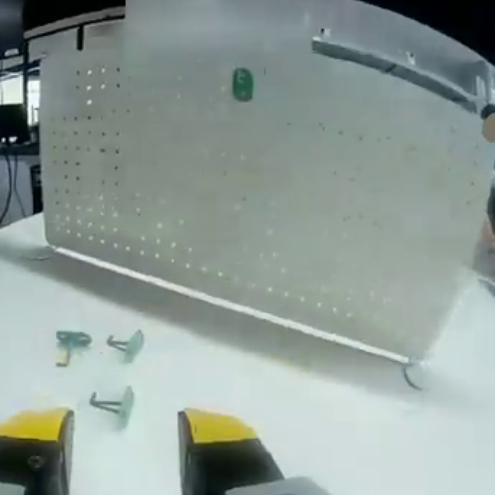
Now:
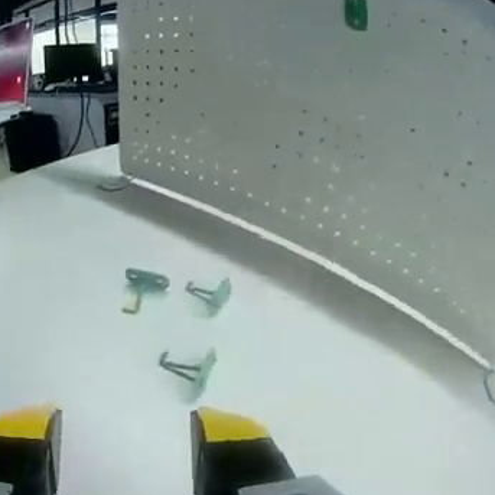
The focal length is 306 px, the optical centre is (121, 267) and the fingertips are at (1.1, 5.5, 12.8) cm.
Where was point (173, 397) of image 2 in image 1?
[104, 429]
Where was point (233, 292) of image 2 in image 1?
[146, 340]
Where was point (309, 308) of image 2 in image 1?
[216, 345]
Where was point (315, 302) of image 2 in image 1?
[221, 340]
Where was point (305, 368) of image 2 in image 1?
[214, 394]
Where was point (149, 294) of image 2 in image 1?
[77, 350]
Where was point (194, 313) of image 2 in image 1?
[114, 361]
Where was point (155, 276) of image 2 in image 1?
[79, 335]
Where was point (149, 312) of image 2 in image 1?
[77, 364]
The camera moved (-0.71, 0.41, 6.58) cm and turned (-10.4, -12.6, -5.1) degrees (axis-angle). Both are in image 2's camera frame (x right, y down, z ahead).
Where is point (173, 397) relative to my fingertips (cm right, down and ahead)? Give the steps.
Same point in image 1: (104, 429)
Lens distortion: too large to triangulate
Estimated depth ≈ 21.0 cm
Right of the camera ≈ 3.9 cm
Down from the camera ≈ 9.7 cm
Offset = (right, down, depth) - fingertips = (3.9, 9.7, 21.0) - (1.1, 5.5, 12.8) = (2.8, 4.2, 8.2) cm
Between the fingers? no
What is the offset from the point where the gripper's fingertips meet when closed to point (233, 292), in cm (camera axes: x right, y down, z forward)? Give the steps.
Same point in image 1: (146, 340)
Lens distortion: too large to triangulate
Estimated depth ≈ 29.8 cm
Right of the camera ≈ 11.4 cm
Down from the camera ≈ 2.5 cm
Offset = (right, down, depth) - fingertips = (11.4, 2.5, 29.8) - (1.1, 5.5, 12.8) = (10.3, -3.0, 17.0) cm
Between the fingers? no
